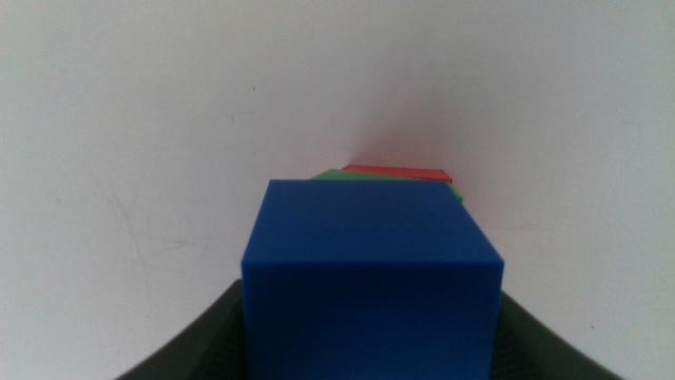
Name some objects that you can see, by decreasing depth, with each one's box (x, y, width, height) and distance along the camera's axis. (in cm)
red block: [342, 165, 110, 19]; 23.3 cm
green block: [311, 169, 152, 34]; 22.3 cm

